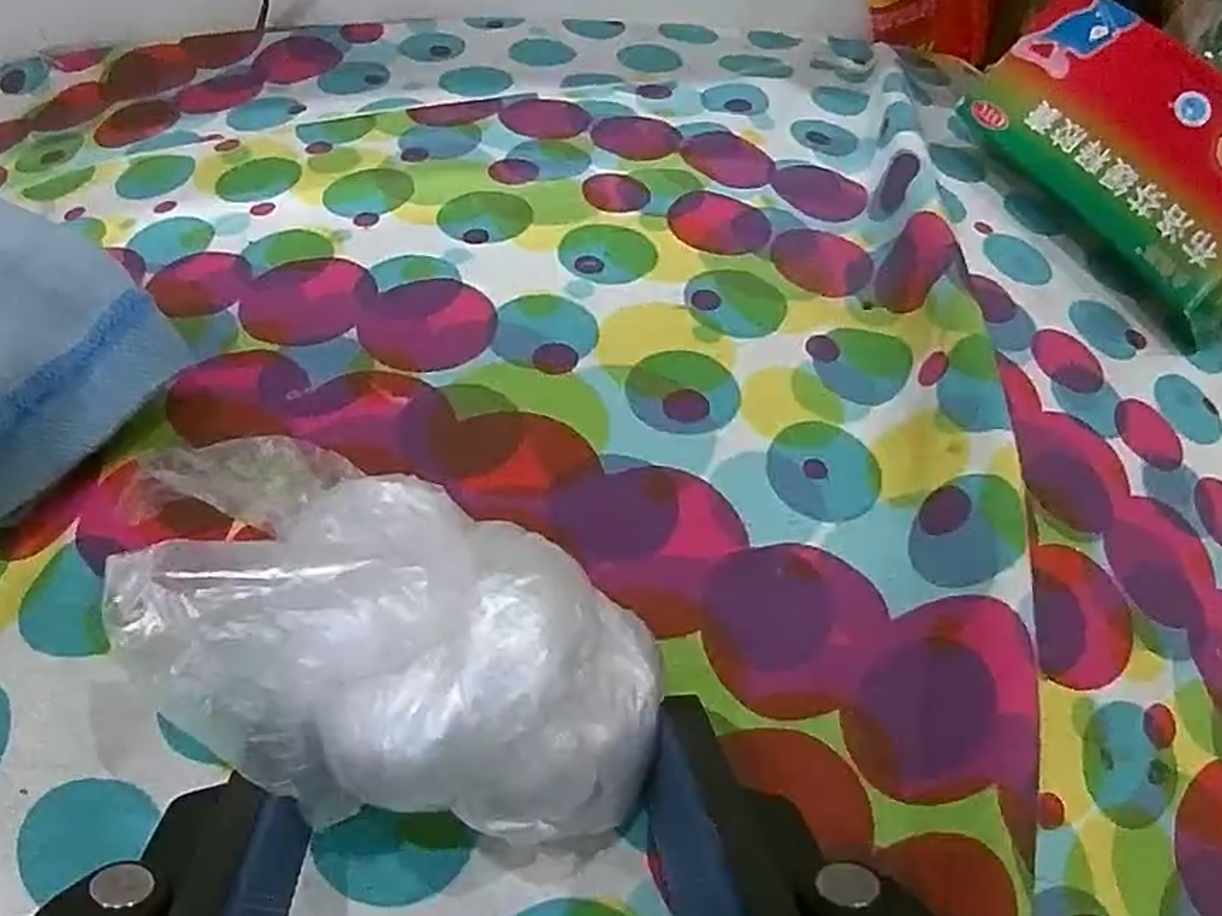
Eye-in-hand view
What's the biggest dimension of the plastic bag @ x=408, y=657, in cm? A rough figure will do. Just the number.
7

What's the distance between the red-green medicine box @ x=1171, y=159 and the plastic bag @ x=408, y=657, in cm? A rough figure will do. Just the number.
25

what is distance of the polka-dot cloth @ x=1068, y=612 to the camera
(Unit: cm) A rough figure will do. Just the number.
14

